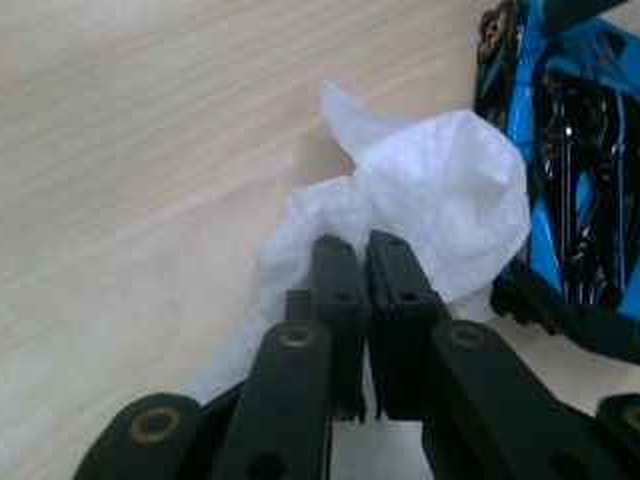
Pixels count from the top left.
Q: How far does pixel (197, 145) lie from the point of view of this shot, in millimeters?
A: approx. 140 millimeters
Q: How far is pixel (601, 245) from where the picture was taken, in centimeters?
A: approx. 13.0 centimeters
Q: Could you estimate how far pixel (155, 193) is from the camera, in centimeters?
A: approx. 13.2 centimeters
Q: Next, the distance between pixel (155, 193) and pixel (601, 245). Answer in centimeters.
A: approx. 13.6 centimeters
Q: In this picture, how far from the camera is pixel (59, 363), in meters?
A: approx. 0.113 meters
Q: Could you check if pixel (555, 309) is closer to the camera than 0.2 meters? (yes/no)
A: yes
